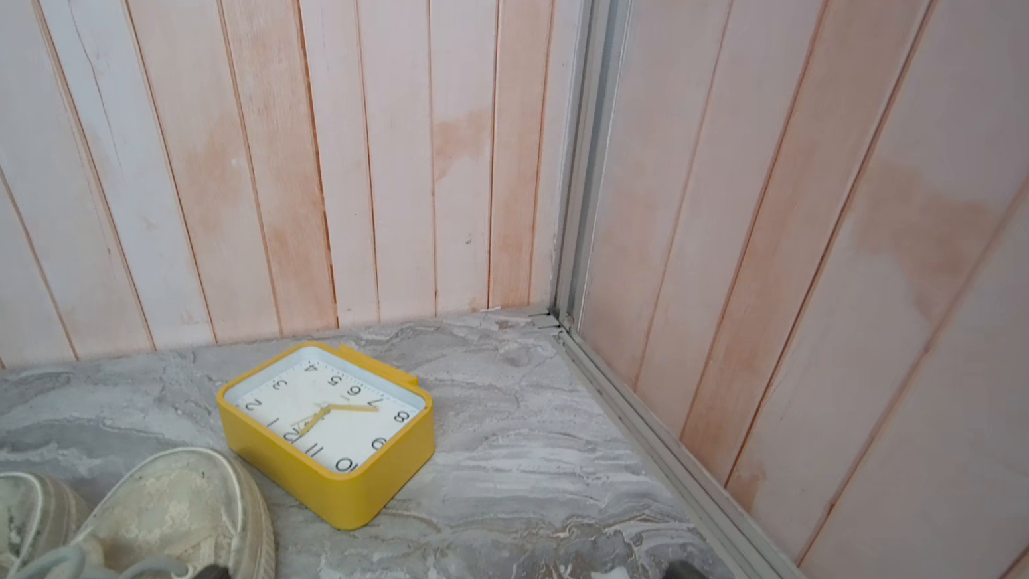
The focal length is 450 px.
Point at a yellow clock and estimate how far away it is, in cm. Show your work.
Location: (326, 417)
Edge pixels: (278, 484), (374, 359)
Span in pixels = √((374 - 278)² + (484 - 359)²) = 158 px
True span ≈ 11.4 cm
Depth = focal length · true span / span in pixels = 450 · 11.4 / 158 = 32.5 cm
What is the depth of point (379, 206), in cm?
47.3
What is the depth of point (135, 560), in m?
0.217
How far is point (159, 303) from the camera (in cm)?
47.9
